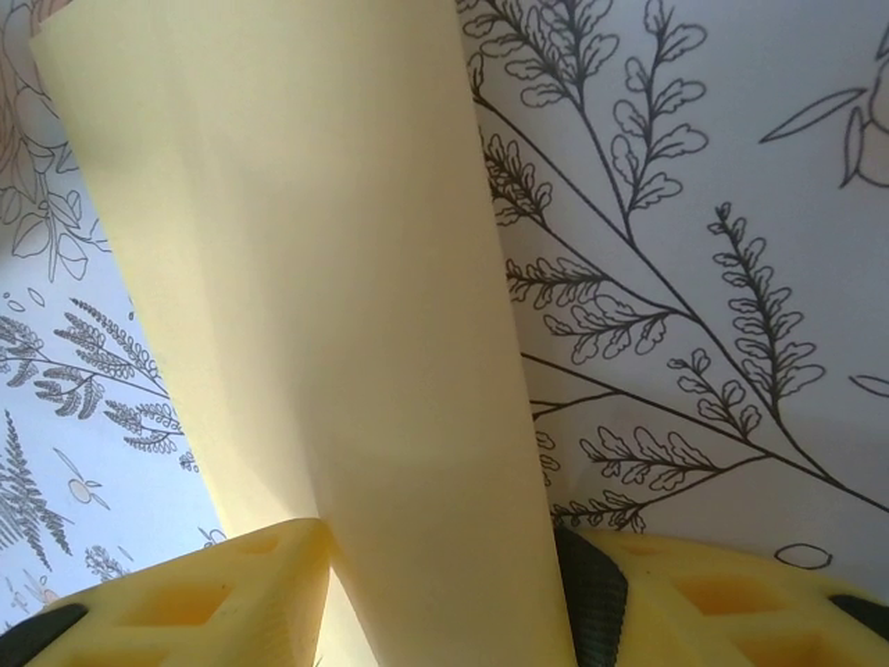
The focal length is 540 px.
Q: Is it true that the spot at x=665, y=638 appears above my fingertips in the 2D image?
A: no
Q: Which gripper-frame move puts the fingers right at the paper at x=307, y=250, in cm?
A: 2.2cm left, 4.9cm up, 0.8cm forward
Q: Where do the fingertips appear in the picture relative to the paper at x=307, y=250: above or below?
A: below
